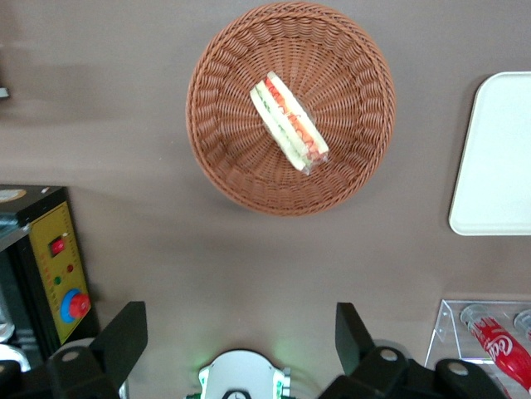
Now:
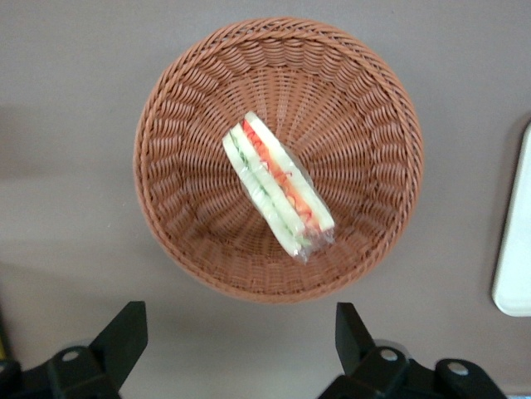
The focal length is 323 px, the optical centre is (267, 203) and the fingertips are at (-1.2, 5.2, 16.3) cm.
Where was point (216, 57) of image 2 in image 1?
[248, 30]
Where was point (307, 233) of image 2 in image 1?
[310, 155]
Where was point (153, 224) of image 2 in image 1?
[198, 154]
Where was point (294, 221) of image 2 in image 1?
[301, 146]
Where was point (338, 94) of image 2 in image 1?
[336, 59]
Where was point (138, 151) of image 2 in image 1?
[189, 99]
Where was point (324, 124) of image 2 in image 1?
[325, 82]
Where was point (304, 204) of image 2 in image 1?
[308, 136]
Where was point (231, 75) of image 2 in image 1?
[257, 43]
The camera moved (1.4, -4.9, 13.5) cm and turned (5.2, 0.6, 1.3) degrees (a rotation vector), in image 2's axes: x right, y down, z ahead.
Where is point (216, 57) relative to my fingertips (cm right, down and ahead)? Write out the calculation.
Same point in image 1: (248, 30)
Lens distortion: small
Without the rotation = (248, 30) rotated by (-5.2, -0.6, -1.3) degrees = (242, 66)
Disparity in x = 242 - 216 = 26 px
Pixels from centre = 242 - 267 = -25 px
Depth = (focal length * move right - pixels from centre * move ahead) / disparity = (323 * 1.4 - (-25) * 13.5) / 26 = (452.2 - (-337.5)) / 26 = 789.7 / 26 = 30.4 cm
Right of the camera = (x - centre x) * depth / focal length = (216 - 267) * 30.4 / 323 = -4.8 cm
Down from the camera = (y - centre y) * depth / focal length = (57 - 203) * 30.4 / 323 = -13.7 cm
Offset = (right, down, depth) - fingertips = (-4.8, -13.7, 30.4) - (-1.2, 5.2, 16.3) = (-3.6, -18.9, 14.1) cm
Between the fingers? no
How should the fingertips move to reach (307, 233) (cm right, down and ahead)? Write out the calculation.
Same point in image 1: (310, 155)
Lens distortion: small
Without the rotation = (310, 155) rotated by (-5.2, -0.6, -1.3) degrees = (305, 184)
Disparity in y = 184 - 233 = -49 px
Pixels from centre = 184 - 203 = -19 px
Depth = (focal length * move down - pixels from centre * move ahead) / disparity = (323 * (-4.9) - (-19) * 13.5) / (-49) = (-1582.7 - (-256.5)) / (-49) = -1326.2 / (-49) = 27.1 cm
Right of the camera = (x - centre x) * depth / focal length = (307 - 267) * 27.1 / 323 = 3.4 cm
Down from the camera = (y - centre y) * depth / focal length = (233 - 203) * 27.1 / 323 = 2.5 cm
Offset = (right, down, depth) - fingertips = (3.4, 2.5, 27.1) - (-1.2, 5.2, 16.3) = (4.6, -2.7, 10.8) cm
Between the fingers? no
